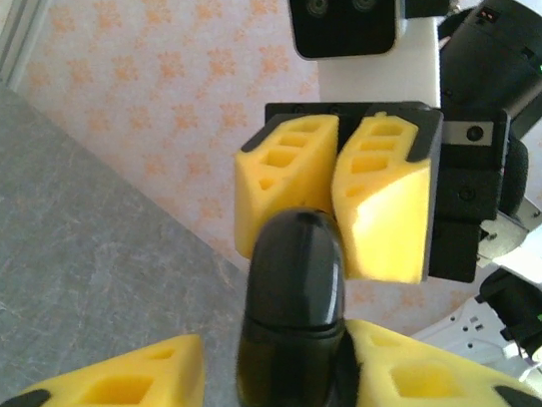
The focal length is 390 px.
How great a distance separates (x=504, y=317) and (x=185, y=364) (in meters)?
0.462

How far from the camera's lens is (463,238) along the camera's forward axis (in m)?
0.155

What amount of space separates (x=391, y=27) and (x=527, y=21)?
9.3cm

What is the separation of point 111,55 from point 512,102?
2.280 ft

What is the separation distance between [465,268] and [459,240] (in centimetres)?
1.1

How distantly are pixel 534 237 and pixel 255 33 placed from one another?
1.712 ft

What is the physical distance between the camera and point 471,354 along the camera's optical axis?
17.11 inches

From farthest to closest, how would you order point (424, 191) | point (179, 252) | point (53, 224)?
point (179, 252)
point (53, 224)
point (424, 191)

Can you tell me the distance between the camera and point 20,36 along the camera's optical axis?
27.67 inches

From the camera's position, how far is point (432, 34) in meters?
0.148

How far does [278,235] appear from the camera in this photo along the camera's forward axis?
8.3 centimetres

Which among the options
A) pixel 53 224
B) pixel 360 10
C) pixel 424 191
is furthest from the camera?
pixel 53 224

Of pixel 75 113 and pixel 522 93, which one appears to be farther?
pixel 75 113

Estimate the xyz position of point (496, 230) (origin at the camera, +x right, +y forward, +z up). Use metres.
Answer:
(0.142, 0.248, -0.017)

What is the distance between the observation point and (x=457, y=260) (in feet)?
0.513

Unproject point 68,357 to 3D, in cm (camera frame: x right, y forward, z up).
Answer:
(-23.5, 44.9, -17.8)

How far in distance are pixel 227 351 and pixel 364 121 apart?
544 millimetres

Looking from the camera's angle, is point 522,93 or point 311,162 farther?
point 522,93

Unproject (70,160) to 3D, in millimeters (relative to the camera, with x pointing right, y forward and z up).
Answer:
(-357, 688, 77)

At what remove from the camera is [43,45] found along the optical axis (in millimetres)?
726

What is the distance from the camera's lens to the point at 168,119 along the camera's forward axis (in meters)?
0.739

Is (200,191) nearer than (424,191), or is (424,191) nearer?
(424,191)

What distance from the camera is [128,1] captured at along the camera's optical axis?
26.27 inches
